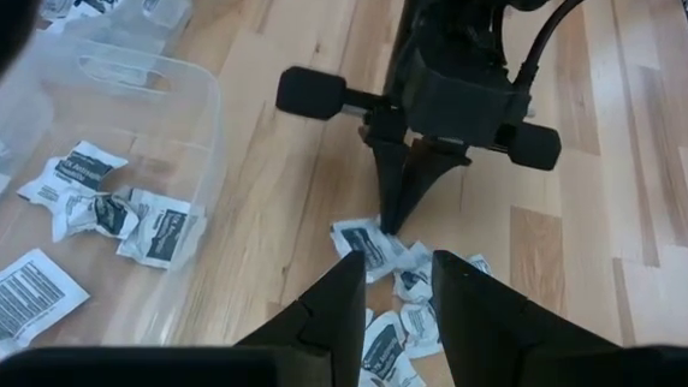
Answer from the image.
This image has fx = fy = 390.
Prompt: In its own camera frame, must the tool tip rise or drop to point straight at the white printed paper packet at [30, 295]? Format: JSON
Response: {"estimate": "down"}

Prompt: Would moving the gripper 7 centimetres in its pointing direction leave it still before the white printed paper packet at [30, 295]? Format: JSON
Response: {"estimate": true}

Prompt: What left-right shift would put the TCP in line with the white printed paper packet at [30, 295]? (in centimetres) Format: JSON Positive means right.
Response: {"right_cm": -21.2}

